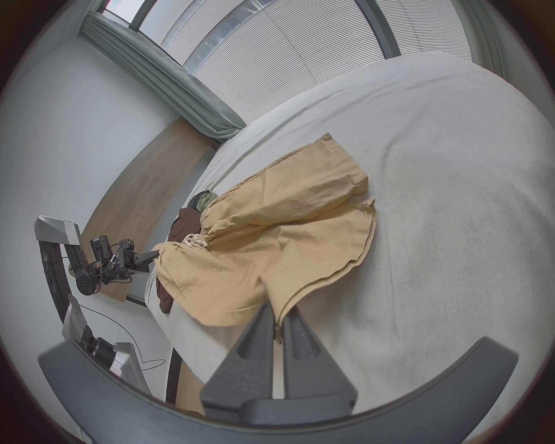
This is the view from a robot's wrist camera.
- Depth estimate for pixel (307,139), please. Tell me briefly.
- 0.399 m or so.
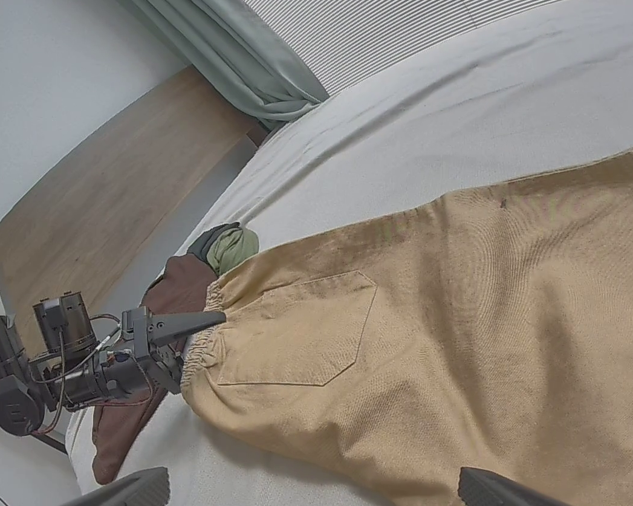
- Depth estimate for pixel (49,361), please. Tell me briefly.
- 0.261 m or so.
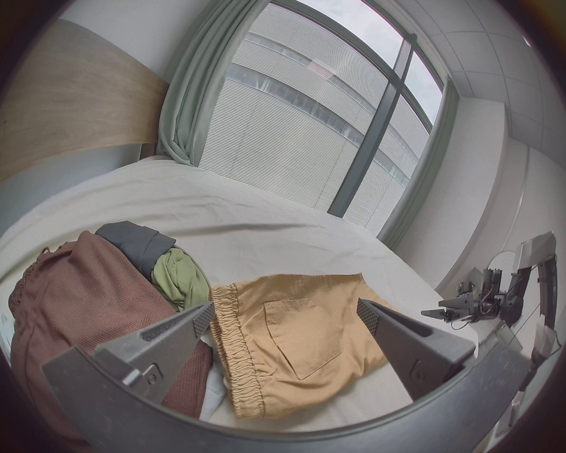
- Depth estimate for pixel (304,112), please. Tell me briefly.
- 1.001 m or so.
